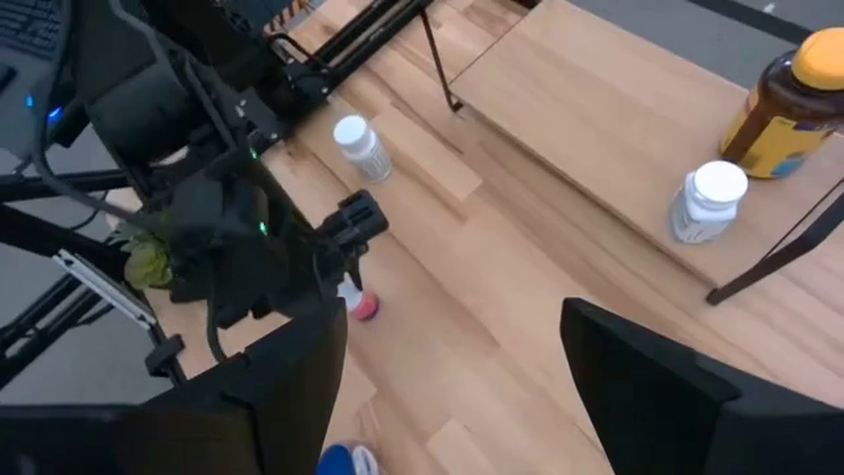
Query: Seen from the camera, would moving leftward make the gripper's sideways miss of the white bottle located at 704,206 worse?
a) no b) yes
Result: b) yes
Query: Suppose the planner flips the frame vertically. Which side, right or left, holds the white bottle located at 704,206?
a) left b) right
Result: b) right
